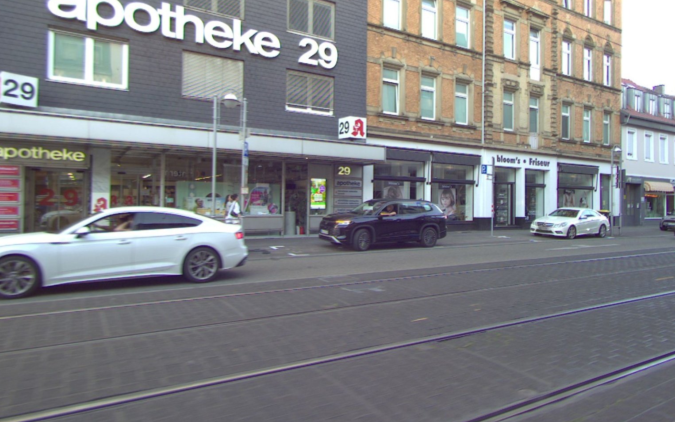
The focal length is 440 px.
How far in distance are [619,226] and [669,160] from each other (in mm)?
12374

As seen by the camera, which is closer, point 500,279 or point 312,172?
point 500,279

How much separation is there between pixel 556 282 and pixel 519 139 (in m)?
18.5

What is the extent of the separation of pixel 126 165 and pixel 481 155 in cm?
1681

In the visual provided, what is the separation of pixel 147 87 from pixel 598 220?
68.9ft

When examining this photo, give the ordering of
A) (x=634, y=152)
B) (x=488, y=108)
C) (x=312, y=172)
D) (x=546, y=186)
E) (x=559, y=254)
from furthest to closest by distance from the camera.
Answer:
(x=634, y=152), (x=546, y=186), (x=488, y=108), (x=312, y=172), (x=559, y=254)

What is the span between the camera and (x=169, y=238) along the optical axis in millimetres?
7777

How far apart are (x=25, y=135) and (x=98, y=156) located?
237 centimetres

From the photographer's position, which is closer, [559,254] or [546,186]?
[559,254]

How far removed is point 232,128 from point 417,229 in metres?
7.16

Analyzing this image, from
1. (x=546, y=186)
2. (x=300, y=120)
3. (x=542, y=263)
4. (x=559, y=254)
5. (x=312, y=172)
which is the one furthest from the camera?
(x=546, y=186)

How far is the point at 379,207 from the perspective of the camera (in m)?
15.8

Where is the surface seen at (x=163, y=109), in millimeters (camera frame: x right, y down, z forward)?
(-5943, -3351, 14717)

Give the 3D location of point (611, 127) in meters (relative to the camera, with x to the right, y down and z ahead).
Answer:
(18.70, -5.48, 29.61)

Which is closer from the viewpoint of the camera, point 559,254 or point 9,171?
point 559,254

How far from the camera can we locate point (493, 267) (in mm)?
9398

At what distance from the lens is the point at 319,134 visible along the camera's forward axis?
17887 millimetres

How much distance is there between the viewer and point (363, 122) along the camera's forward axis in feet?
57.2

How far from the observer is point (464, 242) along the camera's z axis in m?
16.2

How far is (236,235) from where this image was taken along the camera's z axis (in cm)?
848

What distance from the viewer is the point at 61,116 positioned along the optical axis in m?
11.9

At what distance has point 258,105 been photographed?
1647 cm

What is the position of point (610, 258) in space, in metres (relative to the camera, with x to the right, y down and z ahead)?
(6.85, 1.14, 11.00)
